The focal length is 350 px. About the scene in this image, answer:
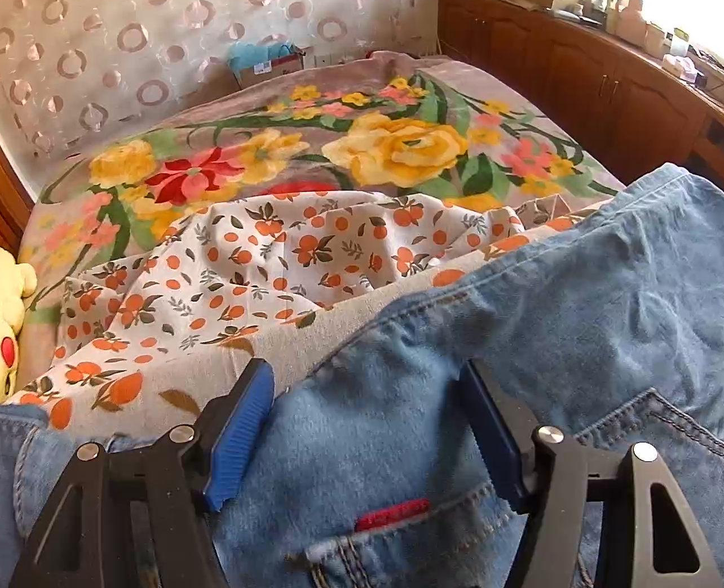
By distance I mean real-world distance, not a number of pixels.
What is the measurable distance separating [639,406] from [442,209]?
422mm

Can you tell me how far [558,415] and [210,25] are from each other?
1.748 m

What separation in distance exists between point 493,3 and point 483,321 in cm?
175.7

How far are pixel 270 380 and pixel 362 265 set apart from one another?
375mm

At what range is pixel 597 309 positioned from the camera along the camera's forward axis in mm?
120

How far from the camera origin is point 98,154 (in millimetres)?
696

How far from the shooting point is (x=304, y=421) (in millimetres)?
103

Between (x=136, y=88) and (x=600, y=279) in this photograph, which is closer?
(x=600, y=279)

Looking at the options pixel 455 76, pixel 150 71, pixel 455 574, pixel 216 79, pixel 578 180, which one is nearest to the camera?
pixel 455 574

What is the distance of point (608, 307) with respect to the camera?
0.395ft

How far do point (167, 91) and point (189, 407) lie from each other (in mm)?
1697

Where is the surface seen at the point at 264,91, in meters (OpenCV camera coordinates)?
(-0.284, -0.578, 0.850)

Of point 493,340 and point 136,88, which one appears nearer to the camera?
point 493,340

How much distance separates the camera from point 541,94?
1.186m

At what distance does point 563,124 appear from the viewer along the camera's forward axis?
45.68 inches

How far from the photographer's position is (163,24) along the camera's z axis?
97.5cm

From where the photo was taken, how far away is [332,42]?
4.521 ft

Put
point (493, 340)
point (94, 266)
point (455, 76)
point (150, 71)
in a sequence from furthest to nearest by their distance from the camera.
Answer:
point (150, 71) → point (455, 76) → point (94, 266) → point (493, 340)

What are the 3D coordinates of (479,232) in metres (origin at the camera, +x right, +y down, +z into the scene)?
(0.168, -0.087, 0.472)

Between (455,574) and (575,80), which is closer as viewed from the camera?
(455,574)

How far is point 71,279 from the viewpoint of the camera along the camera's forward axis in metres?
0.390

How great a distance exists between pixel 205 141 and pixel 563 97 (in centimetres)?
133.7

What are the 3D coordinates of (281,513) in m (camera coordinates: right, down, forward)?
(-0.024, 0.065, 0.086)
